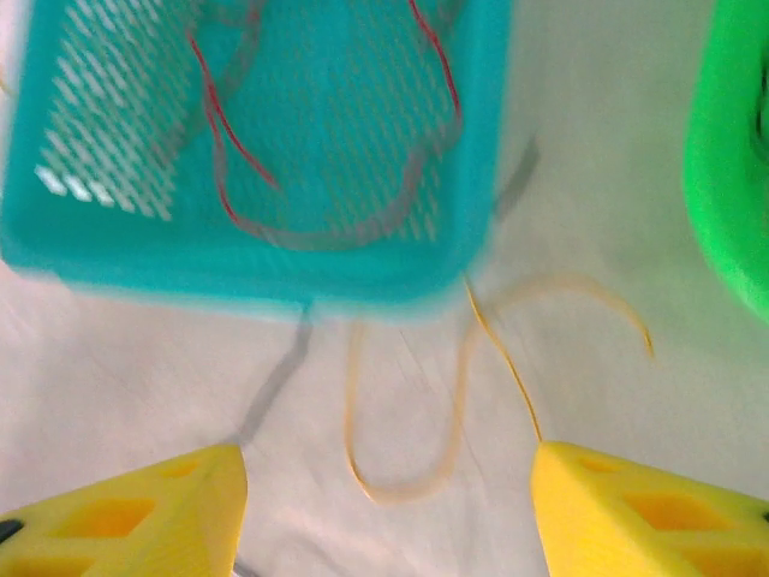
Moving the teal basket @ (332,95) over to the green basket @ (727,147) requires a horizontal shift in the frame to the right.
Pushing the teal basket @ (332,95) to the green basket @ (727,147) moves it, in depth from the camera, closer
